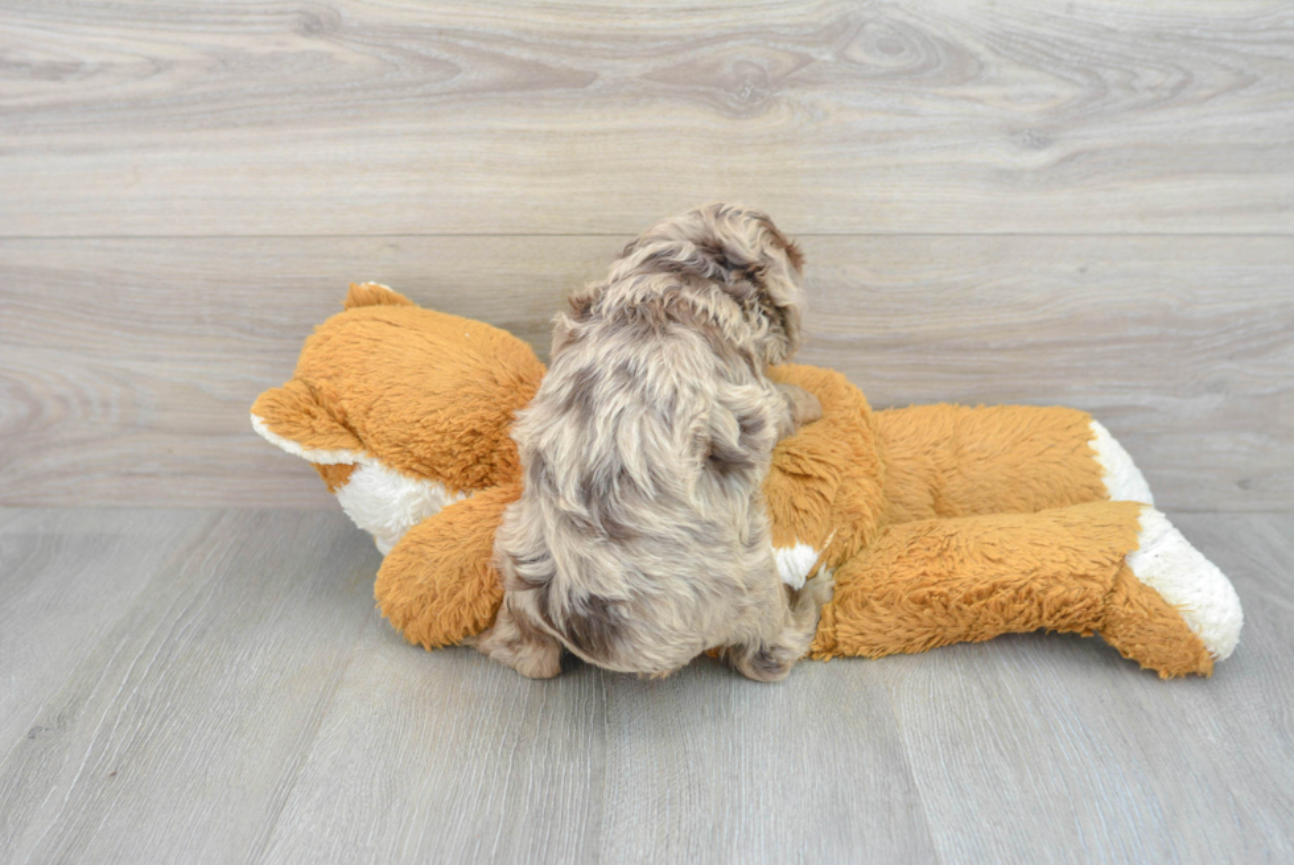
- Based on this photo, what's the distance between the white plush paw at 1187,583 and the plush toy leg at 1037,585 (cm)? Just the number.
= 8.4
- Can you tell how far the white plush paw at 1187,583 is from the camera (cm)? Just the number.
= 65.4
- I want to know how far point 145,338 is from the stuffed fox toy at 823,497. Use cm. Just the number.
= 51.3
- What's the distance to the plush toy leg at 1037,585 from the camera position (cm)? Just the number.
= 67.1
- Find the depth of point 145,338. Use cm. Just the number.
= 82.5
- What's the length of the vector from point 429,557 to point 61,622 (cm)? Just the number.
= 27.5
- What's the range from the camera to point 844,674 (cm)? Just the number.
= 68.6
